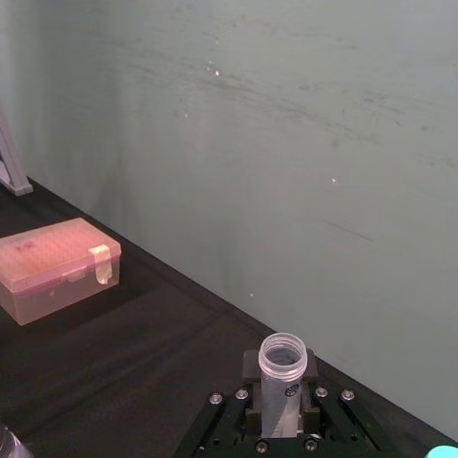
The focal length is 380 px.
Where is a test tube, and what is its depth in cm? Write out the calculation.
Location: (283, 357)
Endpoints: (261, 385), (301, 385)
Apparent size = 301 - 261 = 40 px
Physical size ≈ 1.5 cm
Distance from the camera = focal length * physical size / apparent size = 380 * 1.5 / 40 = 14.2 cm
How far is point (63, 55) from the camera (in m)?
1.075
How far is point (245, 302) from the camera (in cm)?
96.9
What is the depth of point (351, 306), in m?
0.785
